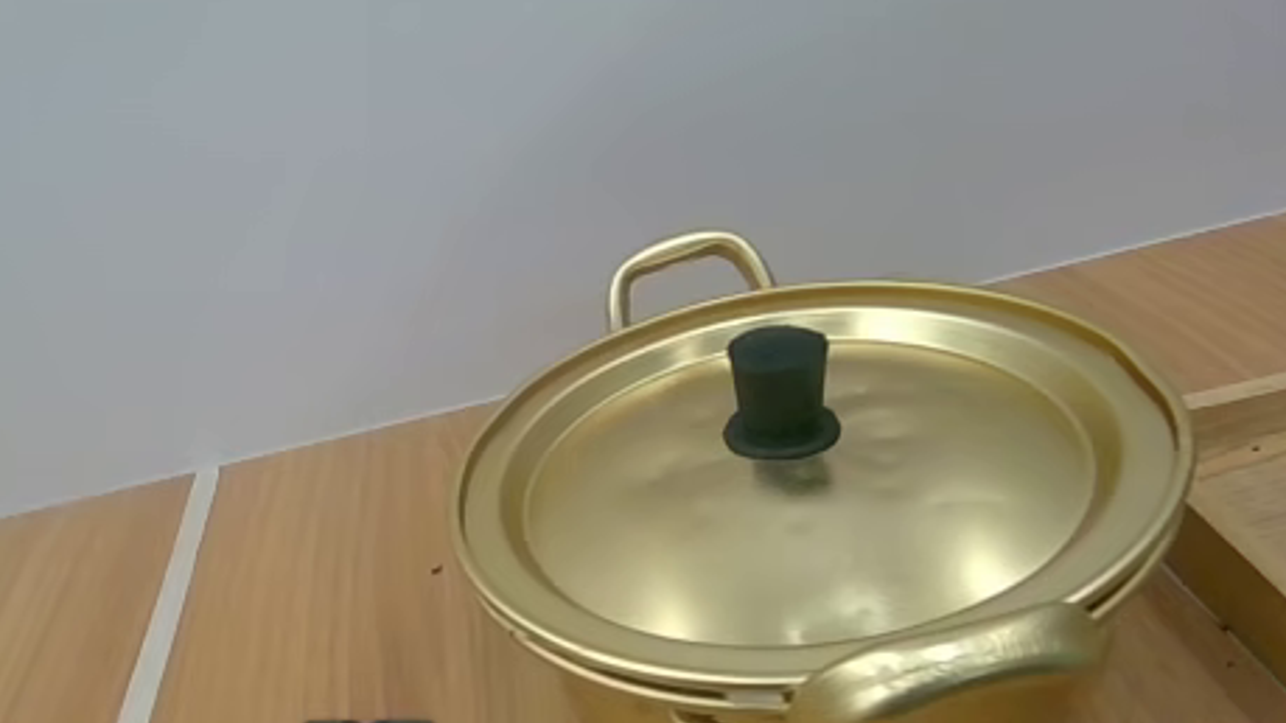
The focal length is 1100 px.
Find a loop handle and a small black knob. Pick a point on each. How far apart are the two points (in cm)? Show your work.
Loop handle: pixel (939, 668), depth ≈ 17.2 cm
Small black knob: pixel (777, 393), depth ≈ 24.8 cm
Difference across the image ≈ 5.1 cm
Depth difference = 24.8 − 17.2 = 7.6 cm
Total distance = √(difference across the image² + depth difference²) = √(5.1² + 7.6²) = 9.2 cm
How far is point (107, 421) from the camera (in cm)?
47.7
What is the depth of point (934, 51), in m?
0.407
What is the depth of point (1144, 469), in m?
0.223
